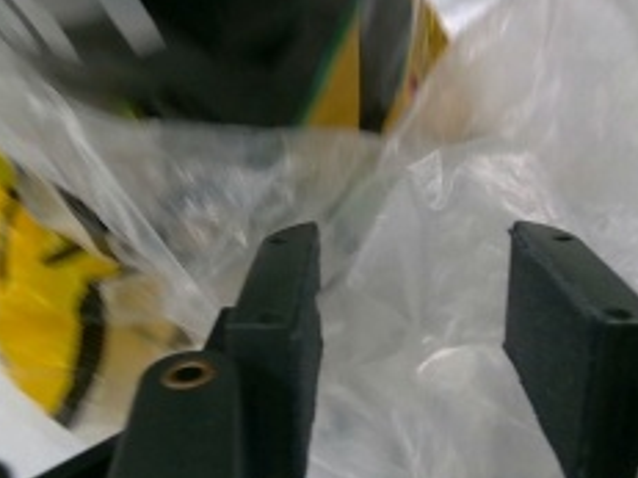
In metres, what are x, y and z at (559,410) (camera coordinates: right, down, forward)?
(0.033, 0.023, 0.079)

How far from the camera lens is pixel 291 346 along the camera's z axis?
72 mm

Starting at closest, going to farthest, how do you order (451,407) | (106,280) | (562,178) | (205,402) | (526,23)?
(205,402) < (451,407) < (106,280) < (562,178) < (526,23)

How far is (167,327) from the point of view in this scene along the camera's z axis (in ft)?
0.49

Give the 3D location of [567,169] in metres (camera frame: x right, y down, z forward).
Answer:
(0.076, -0.021, 0.177)

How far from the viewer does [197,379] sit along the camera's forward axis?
0.232ft

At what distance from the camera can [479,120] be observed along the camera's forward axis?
19.1 centimetres

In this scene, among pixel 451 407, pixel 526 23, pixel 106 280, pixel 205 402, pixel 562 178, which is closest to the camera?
pixel 205 402

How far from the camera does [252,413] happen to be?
0.243 ft

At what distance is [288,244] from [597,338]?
0.158 feet

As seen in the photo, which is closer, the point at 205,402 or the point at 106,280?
the point at 205,402

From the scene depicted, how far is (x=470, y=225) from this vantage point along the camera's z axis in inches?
6.62

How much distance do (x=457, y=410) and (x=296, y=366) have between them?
60 mm

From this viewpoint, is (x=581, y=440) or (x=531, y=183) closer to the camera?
(x=581, y=440)

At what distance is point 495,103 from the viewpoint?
19.3 centimetres

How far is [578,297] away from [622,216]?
10.6 cm

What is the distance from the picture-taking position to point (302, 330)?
0.08 m

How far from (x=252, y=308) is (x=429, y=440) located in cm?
5.9

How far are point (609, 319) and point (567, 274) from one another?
0.01m

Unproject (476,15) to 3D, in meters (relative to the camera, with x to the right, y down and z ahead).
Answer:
(0.058, -0.083, 0.216)

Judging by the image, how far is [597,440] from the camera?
0.07 metres

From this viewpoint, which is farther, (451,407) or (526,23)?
(526,23)

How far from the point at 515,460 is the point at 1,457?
122 mm
